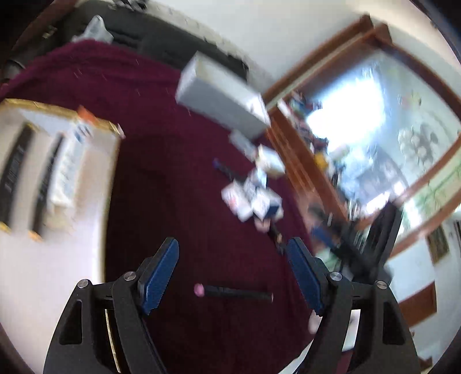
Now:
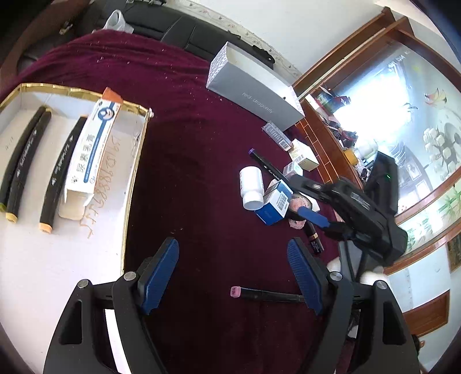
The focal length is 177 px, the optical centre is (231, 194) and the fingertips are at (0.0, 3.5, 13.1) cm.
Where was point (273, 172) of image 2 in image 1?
[236, 180]
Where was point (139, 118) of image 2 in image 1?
[111, 136]
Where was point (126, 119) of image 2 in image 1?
[99, 137]
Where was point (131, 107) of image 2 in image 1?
[103, 127]
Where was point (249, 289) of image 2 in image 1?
[214, 287]
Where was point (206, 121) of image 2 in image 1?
[174, 135]
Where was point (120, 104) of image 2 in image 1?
[94, 123]
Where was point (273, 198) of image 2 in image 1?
[237, 204]
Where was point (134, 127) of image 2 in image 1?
[107, 145]
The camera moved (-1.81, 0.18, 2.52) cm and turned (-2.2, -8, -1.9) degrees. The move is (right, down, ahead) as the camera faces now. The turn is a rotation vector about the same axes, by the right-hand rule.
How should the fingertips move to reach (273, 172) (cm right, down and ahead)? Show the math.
In image 1: (236, 180)
Lens distortion: too large to triangulate
Depth: about 34.3 cm
Right of the camera: about 8.4 cm
Down from the camera: about -4.5 cm
From the fingertips = (right, down, depth) - fingertips = (8.4, -4.5, 34.3) - (0.0, 3.5, 13.1) = (8.4, -8.0, 21.2) cm
Would closing now pinch that exact spot? no
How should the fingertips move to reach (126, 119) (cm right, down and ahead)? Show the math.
In image 1: (99, 137)
Lens distortion: too large to triangulate
Depth: about 17.5 cm
Right of the camera: about -12.8 cm
Down from the camera: about -9.2 cm
From the fingertips = (right, down, depth) - fingertips = (-12.8, -9.2, 17.5) - (0.0, 3.5, 13.1) = (-12.8, -12.7, 4.4) cm
Would closing now pinch that exact spot? no
